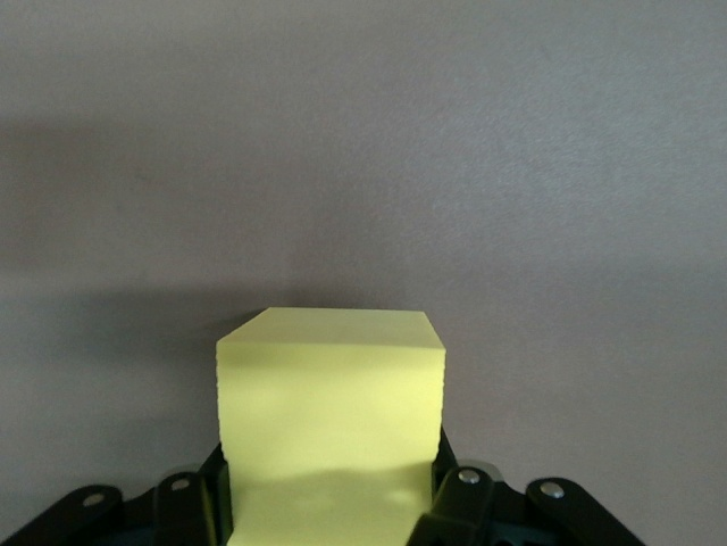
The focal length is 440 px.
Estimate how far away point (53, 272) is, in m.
0.19
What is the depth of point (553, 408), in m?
0.20
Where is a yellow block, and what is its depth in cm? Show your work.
Pixel: (329, 393)
Endpoints: (220, 427), (439, 427)
Size in pixels = 439 - 220 = 219 px
Actual size ≈ 5.9 cm
Depth = focal length × actual size / size in pixels = 440 × 5.9 / 219 = 11.9 cm
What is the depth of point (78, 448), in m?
0.20
